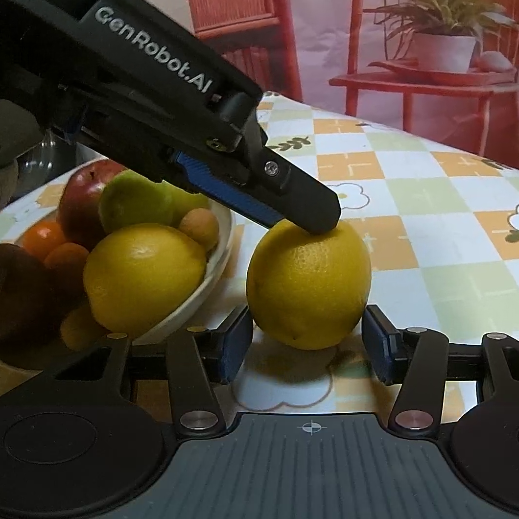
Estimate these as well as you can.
the yellow lemon located at column 306, row 286 aperture needed: 5 cm
